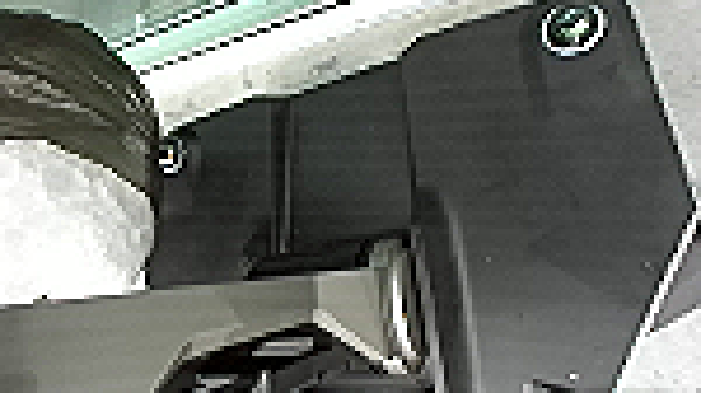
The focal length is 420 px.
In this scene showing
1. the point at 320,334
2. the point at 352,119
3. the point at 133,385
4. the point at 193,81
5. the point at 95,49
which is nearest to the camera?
the point at 133,385

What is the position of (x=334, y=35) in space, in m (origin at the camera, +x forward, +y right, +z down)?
(0.813, -0.032, -0.311)

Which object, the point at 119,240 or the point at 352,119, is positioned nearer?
the point at 119,240

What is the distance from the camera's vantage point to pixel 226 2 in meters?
0.86

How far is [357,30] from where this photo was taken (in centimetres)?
79.6

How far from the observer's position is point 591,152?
1.286ft

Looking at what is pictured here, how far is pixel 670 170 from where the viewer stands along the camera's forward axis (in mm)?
355

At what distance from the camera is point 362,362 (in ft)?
1.19

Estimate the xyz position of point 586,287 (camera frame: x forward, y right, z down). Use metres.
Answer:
(0.380, 0.209, 0.081)

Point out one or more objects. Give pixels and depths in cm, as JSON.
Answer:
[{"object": "bag", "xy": [53, 81], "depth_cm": 33.6}]

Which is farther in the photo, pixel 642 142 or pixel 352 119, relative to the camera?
pixel 352 119

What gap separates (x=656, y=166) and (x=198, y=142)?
0.56m

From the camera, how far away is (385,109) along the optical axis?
510 millimetres

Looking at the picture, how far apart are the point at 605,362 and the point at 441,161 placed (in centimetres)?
23.1

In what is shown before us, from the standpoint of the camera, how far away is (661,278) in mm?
348

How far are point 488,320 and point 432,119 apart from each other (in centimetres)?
21.4

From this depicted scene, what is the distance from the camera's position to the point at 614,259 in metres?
0.37

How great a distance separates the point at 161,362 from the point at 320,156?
408 mm
